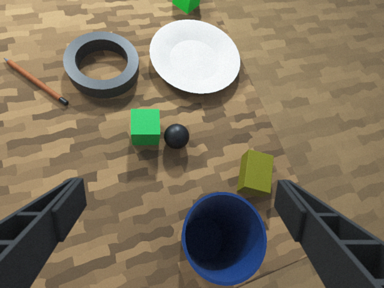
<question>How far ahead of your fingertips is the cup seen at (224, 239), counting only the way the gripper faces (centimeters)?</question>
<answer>Something like 15.4 cm.</answer>
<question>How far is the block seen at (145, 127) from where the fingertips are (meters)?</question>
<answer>Roughly 0.223 m.</answer>
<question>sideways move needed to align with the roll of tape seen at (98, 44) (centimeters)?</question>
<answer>Something like 13.5 cm left.</answer>
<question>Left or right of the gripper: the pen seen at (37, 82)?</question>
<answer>Left, I think.</answer>
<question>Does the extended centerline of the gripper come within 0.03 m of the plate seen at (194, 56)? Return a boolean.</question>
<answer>false</answer>
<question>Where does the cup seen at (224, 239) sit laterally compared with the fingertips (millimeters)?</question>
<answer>Roughly 51 mm right.</answer>
